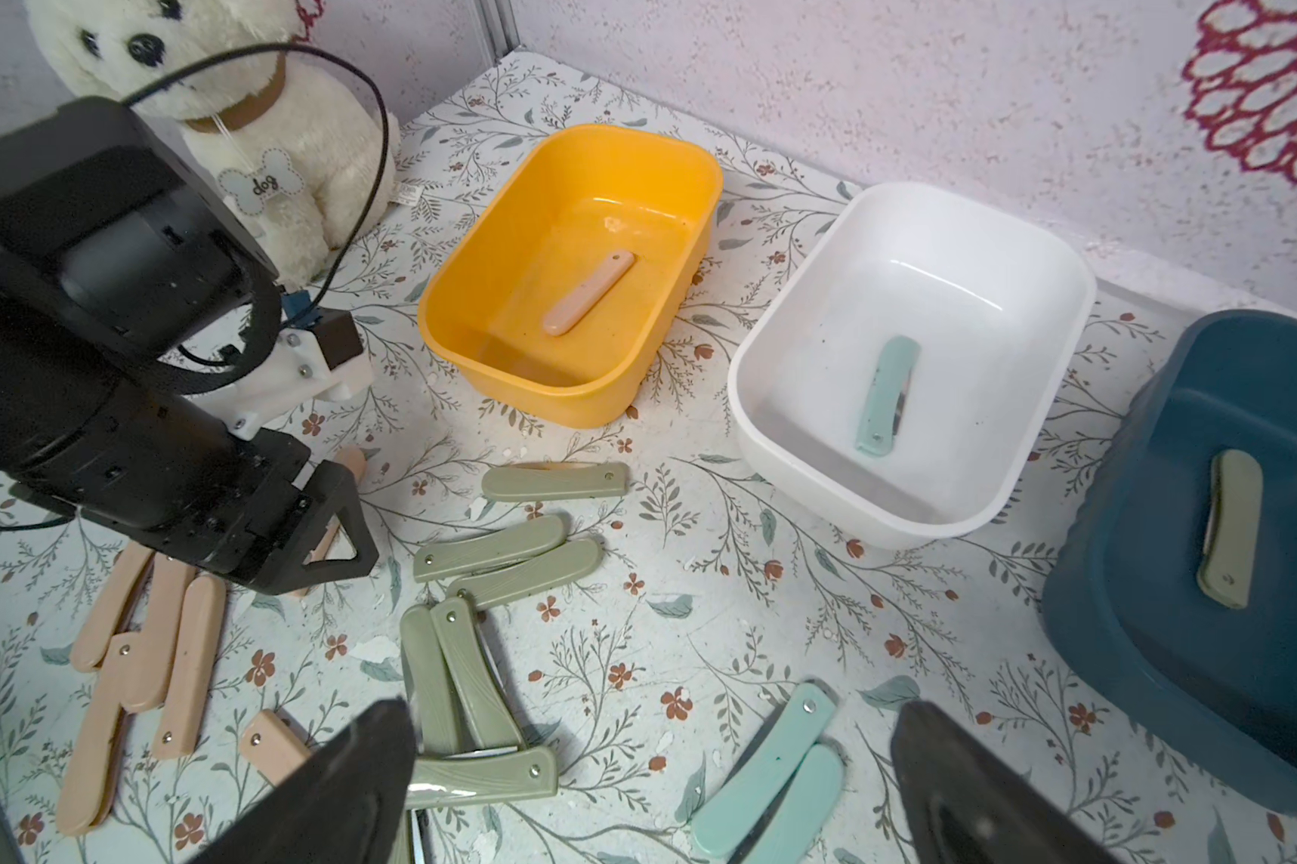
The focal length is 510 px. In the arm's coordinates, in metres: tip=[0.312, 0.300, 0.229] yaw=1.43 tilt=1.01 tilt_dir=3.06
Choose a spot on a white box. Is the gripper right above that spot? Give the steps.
White box: at (838, 501)
Spot straight below the gripper: (690, 762)
Error right in the image ≈ 0.086 m
Error up in the image ≈ 0.114 m
Image right, in the arm's axes = (cos(yaw), sin(yaw)) = (cos(1.43), sin(1.43)) = (0.140, 0.990)
Image up, in the arm's axes = (-sin(yaw), cos(yaw)) = (-0.990, 0.140)
Move = error right · image right + error up · image up = 0.086 · (0.140, 0.990) + 0.114 · (-0.990, 0.140) = (-0.101, 0.101) m
Target = tip + move = (0.312, 0.300) + (-0.101, 0.101) = (0.211, 0.401) m
Length of the move = √((-0.101)² + 0.101²) = 0.143 m
Lined up (within 0.02 m)? 0.143 ≥ 0.02, so no
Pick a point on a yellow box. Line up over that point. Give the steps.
Yellow box: at (570, 408)
Spot straight below the gripper: (690, 762)
Error right in the image ≈ -0.071 m
Error up in the image ≈ 0.184 m
Image right, in the arm's axes = (cos(yaw), sin(yaw)) = (cos(1.43), sin(1.43)) = (0.140, 0.990)
Image up, in the arm's axes = (-sin(yaw), cos(yaw)) = (-0.990, 0.140)
Move = error right · image right + error up · image up = -0.071 · (0.140, 0.990) + 0.184 · (-0.990, 0.140) = (-0.192, -0.045) m
Target = tip + move = (0.312, 0.300) + (-0.192, -0.045) = (0.120, 0.255) m
Length of the move = √((-0.192)² + (-0.045)²) = 0.197 m
Lined up before the move (within 0.02 m)? 0.197 ≥ 0.02, so no
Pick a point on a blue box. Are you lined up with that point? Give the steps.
Blue box: at (1190, 707)
Spot straight below the gripper: (690, 762)
Error right in the image ≈ 0.215 m
Error up in the image ≈ 0.018 m
Image right, in the arm's axes = (cos(yaw), sin(yaw)) = (cos(1.43), sin(1.43)) = (0.140, 0.990)
Image up, in the arm's axes = (-sin(yaw), cos(yaw)) = (-0.990, 0.140)
Move = error right · image right + error up · image up = 0.215 · (0.140, 0.990) + 0.018 · (-0.990, 0.140) = (0.012, 0.215) m
Target = tip + move = (0.312, 0.300) + (0.012, 0.215) = (0.324, 0.515) m
Length of the move = √(0.012² + 0.215²) = 0.215 m
Lined up (within 0.02 m)? 0.215 ≥ 0.02, so no
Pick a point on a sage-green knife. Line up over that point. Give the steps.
Sage-green knife: at (1232, 527)
Spot straight below the gripper: (690, 762)
Error right in the image ≈ 0.324 m
Error up in the image ≈ 0.113 m
Image right, in the arm's axes = (cos(yaw), sin(yaw)) = (cos(1.43), sin(1.43)) = (0.140, 0.990)
Image up, in the arm's axes = (-sin(yaw), cos(yaw)) = (-0.990, 0.140)
Move = error right · image right + error up · image up = 0.324 · (0.140, 0.990) + 0.113 · (-0.990, 0.140) = (-0.067, 0.337) m
Target = tip + move = (0.312, 0.300) + (-0.067, 0.337) = (0.245, 0.637) m
Length of the move = √((-0.067)² + 0.337²) = 0.344 m
Lined up before the move (within 0.02 m)? 0.344 ≥ 0.02, so no
